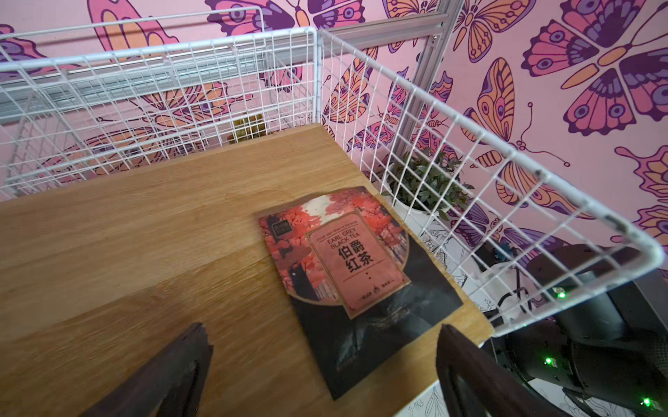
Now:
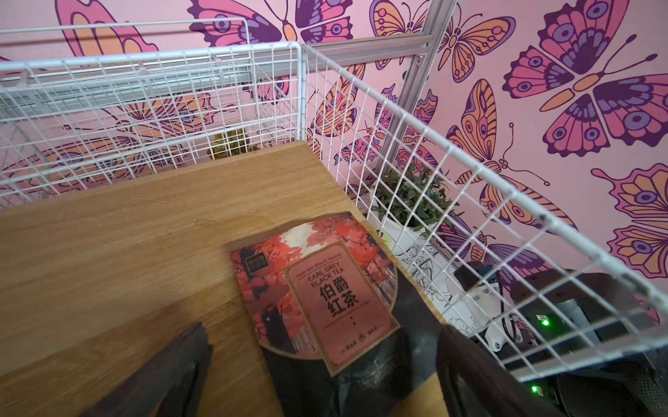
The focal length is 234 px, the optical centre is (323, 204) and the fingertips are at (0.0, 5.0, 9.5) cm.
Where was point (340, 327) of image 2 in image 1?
[357, 281]
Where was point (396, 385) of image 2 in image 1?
[407, 329]
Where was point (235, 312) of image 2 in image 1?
[264, 269]
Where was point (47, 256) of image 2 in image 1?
[103, 224]
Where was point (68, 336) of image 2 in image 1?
[129, 285]
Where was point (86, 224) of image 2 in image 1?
[133, 198]
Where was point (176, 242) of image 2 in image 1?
[210, 212]
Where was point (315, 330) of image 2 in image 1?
[335, 283]
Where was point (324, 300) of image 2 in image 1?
[342, 258]
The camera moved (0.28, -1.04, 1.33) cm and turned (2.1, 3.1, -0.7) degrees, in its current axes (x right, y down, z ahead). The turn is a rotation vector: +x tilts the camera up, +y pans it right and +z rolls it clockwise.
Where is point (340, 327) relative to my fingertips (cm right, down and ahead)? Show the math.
Match in image 1: (357, 281)
Lens distortion: small, but non-square pixels can throw off triangulation
Depth ≈ 10.5 cm
Right of the camera ≈ 0.8 cm
Down from the camera ≈ 5.2 cm
Offset = (right, down, depth) - fingertips = (0.8, 5.2, 10.5) - (0.0, 5.0, 9.5) = (0.8, 0.2, 1.0) cm
Between the fingers? maybe
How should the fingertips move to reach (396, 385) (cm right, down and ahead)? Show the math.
Match in image 1: (407, 329)
Lens distortion: small
Without the rotation = (407, 329) rotated by (-2.1, -3.1, 0.7) degrees = (393, 339)
Parallax in y = 339 - 385 = -46 px
Pixels from centre = 339 - 204 = 135 px
Depth = (focal length * move down - pixels from centre * move ahead) / parallax = (234 * (-1.04) - 135 * 1.33) / (-46) = (-243.36 - 179.55) / (-46) = -422.91 / (-46) = 9.2 cm
Right of the camera ≈ 2.9 cm
Down from the camera ≈ 6.7 cm
Offset = (right, down, depth) - fingertips = (2.9, 6.7, 9.2) - (0.0, 5.0, 9.5) = (2.9, 1.7, -0.3) cm
Between the fingers? maybe
